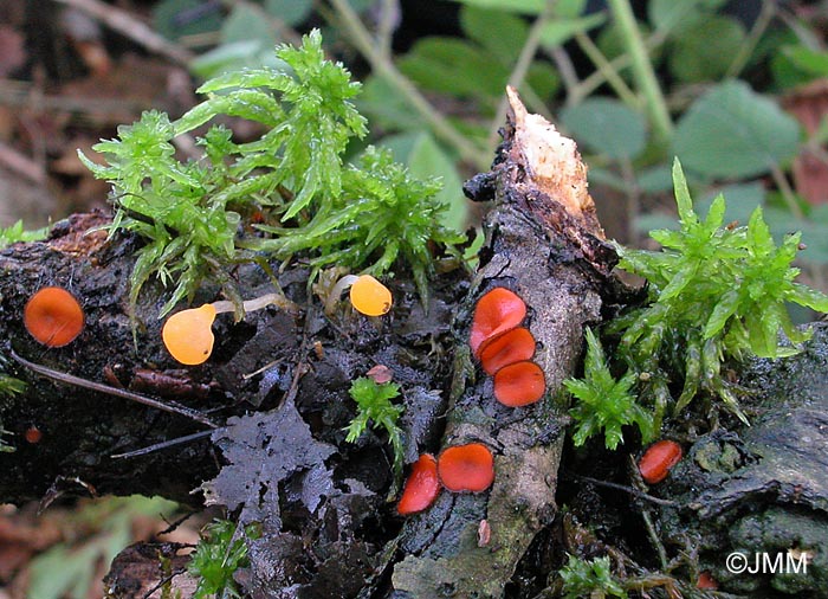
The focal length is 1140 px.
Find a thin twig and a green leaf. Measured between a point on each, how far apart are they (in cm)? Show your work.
Thin twig: at (114, 392), depth: about 12.4 cm
Green leaf: at (735, 133), depth: about 23.4 cm
Gap in the image plane: about 10.8 cm
Depth gap = 23.4 - 12.4 = 11.0 cm
Straight-line distance = sqrt(gap in the image plane^2 + depth gap^2) = sqrt(10.8^2 + 11.0^2) = 15.4 cm
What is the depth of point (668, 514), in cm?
11.8
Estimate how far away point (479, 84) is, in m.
0.272
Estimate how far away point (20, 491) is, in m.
0.134
